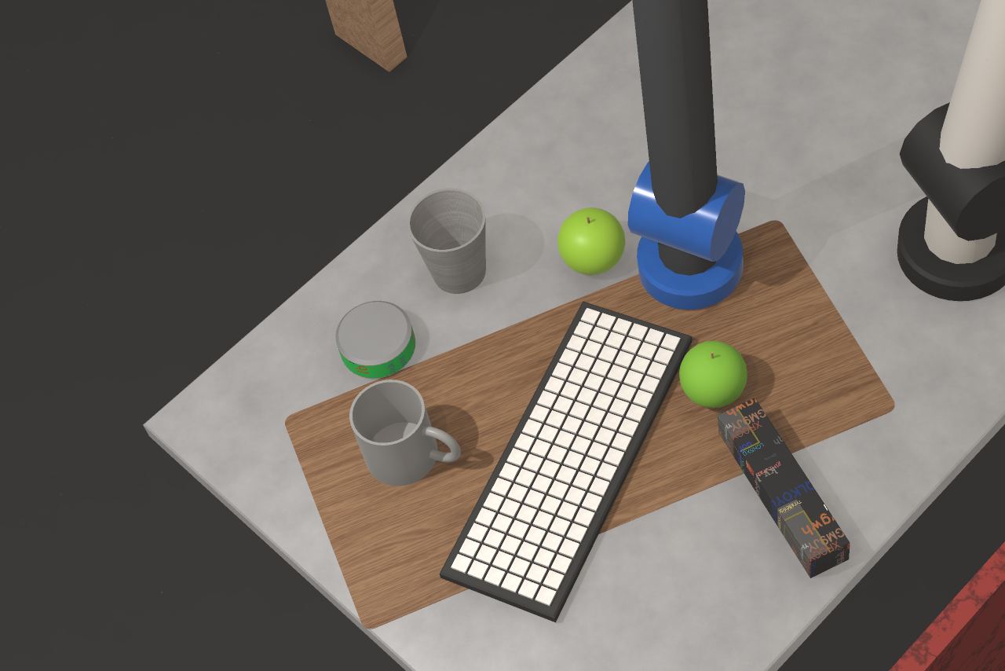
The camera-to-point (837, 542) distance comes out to 6 ft.
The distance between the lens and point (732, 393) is 6 ft.
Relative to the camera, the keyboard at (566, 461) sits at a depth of 6 ft.
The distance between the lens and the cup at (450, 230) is 7 ft.
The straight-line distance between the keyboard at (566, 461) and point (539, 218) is 1 ft.
